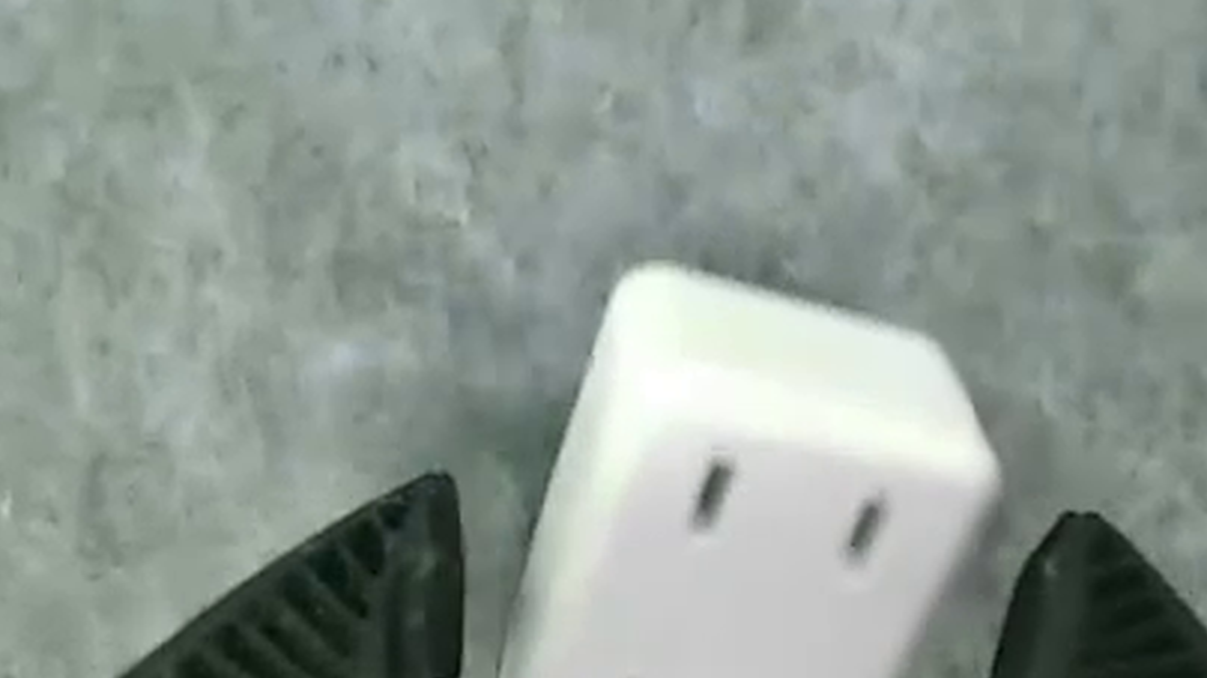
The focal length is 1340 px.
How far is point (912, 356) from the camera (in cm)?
11.4
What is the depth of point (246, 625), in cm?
10.2
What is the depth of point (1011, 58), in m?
0.118
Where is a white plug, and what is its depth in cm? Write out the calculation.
Position in the image: (778, 479)
Opposite edges: (536, 535), (906, 654)
Apparent size = √((906 - 536)² + (654 - 535)²) = 389 px
Actual size ≈ 3.1 cm
Depth = focal length · actual size / apparent size = 1340 · 3.1 / 389 = 10.7 cm
